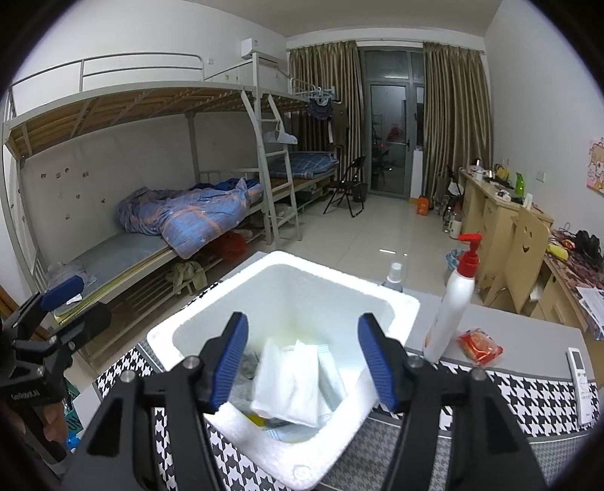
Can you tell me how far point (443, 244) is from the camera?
2.042m

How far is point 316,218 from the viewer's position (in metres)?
2.714

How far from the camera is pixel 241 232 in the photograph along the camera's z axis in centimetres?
208.4

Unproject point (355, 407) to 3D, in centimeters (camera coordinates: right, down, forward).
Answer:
(2.9, 8.3, 10.6)

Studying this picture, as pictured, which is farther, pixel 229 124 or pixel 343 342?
pixel 229 124

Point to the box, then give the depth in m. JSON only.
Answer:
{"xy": [392, 302], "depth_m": 0.177}

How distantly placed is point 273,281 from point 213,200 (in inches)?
52.94

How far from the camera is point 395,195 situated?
3443 millimetres

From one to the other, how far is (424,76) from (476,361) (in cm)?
369.3

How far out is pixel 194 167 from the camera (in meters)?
2.185

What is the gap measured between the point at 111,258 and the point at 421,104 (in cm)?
404.9

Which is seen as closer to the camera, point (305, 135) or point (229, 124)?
point (229, 124)

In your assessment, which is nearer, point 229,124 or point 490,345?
point 490,345

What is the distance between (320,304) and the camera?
0.229 m

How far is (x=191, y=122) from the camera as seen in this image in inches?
77.20

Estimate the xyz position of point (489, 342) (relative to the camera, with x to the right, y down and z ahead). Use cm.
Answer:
(29.1, 13.3, 25.3)

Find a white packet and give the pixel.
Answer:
(289, 385)

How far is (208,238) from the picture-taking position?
1243 mm

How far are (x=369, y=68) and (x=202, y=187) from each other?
3082mm

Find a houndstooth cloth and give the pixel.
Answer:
[528, 400]
